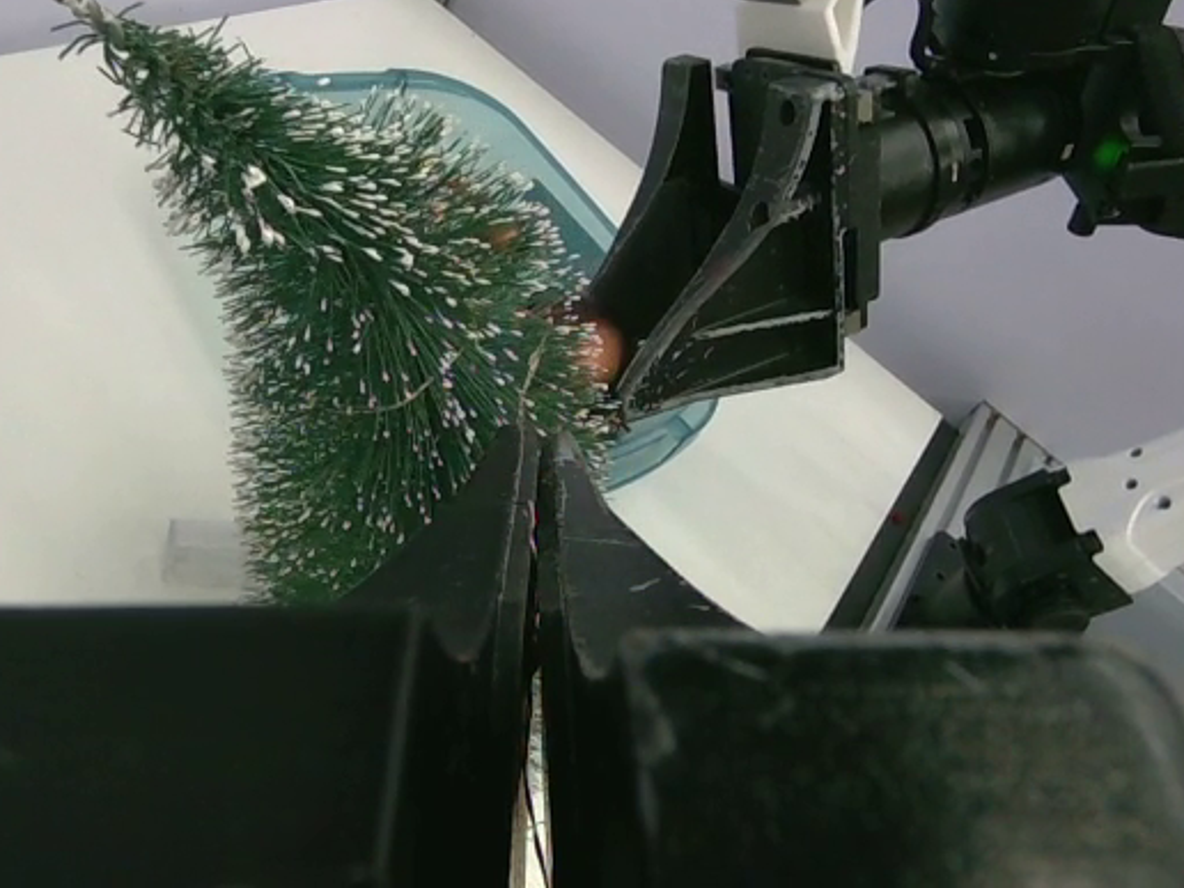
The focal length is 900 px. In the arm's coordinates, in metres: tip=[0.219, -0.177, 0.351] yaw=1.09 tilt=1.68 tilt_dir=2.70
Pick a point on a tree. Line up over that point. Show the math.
Tree: pixel (432, 359)
Spot straight below the gripper: below the image
Offset right in the image ≈ -0.019 m
Offset up in the image ≈ 0.016 m
Image right, in the arm's axes = (cos(yaw), sin(yaw)) = (cos(1.09), sin(1.09)) = (0.462, 0.887)
Image up, in the arm's axes = (-sin(yaw), cos(yaw)) = (-0.887, 0.462)
Move = offset right × image right + offset up × image up = -0.019 × (0.462, 0.887) + 0.016 × (-0.887, 0.462) = (-0.023, -0.009) m
New position = tip + move = (0.219, -0.177) + (-0.023, -0.009) = (0.196, -0.186) m
Length of the move = √((-0.023)² + (-0.009)²) = 0.025 m
Already lined up (within 0.02 m)? 0.025 ≥ 0.02, so no
